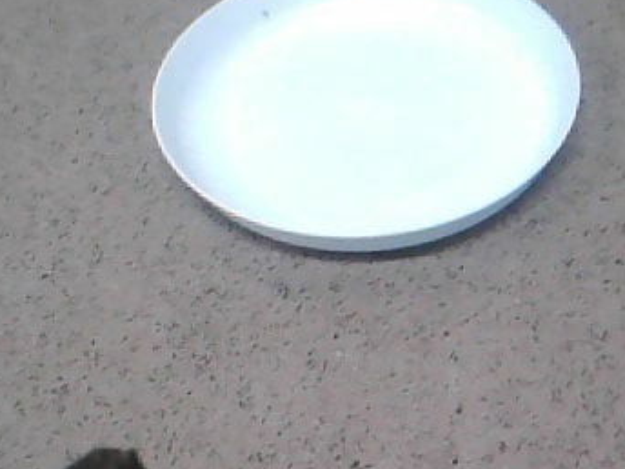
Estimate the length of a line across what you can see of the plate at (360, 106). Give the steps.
Real span ≈ 17.9 cm
Edge pixels: (153, 104), (576, 104)
Span in the image = 576 - 153 = 423 px
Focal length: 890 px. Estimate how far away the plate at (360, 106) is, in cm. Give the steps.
Depth = focal length · real span / span in the image = 890 · 17.9 / 423 = 37.7 cm
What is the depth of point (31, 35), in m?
0.449
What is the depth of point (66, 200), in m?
0.377
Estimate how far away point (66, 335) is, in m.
0.334
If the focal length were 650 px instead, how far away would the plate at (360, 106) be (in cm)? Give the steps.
Depth = focal length · real span / span in the image = 650 · 17.9 / 423 = 27.5 cm
